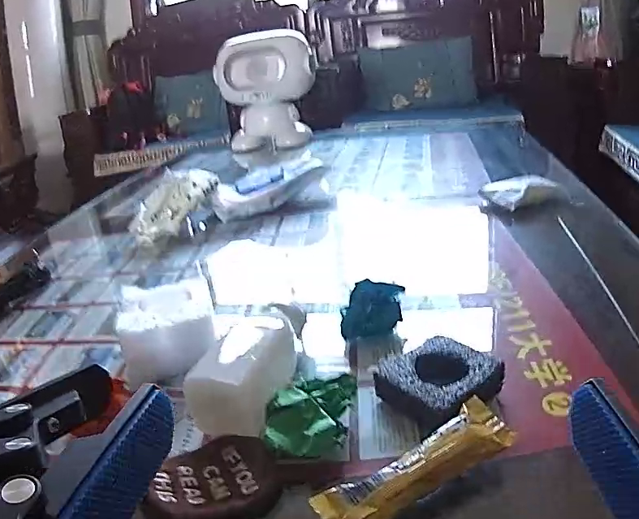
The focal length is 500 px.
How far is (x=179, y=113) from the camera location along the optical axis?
7.605 ft

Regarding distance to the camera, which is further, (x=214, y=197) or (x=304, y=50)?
(x=304, y=50)

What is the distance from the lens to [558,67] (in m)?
1.530

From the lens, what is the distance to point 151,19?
2322mm

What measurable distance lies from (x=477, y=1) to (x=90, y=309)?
214.7 centimetres

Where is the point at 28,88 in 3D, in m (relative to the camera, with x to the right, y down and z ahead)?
(-1.606, -0.902, 2.272)

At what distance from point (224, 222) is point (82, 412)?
62.5 cm

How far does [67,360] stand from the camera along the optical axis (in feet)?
1.465

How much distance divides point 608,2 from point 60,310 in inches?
97.35

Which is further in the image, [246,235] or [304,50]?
[304,50]

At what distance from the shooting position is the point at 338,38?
7.365ft

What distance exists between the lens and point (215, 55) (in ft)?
7.599

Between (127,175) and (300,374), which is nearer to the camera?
(300,374)

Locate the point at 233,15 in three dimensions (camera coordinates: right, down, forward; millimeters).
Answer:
(-447, -1197, 2232)

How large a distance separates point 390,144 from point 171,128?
5.028 feet

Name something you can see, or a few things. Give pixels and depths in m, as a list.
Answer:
- gold wrapper (419, 472): 0.247 m

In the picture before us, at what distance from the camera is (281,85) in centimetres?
117.8

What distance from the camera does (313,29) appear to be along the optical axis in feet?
7.392
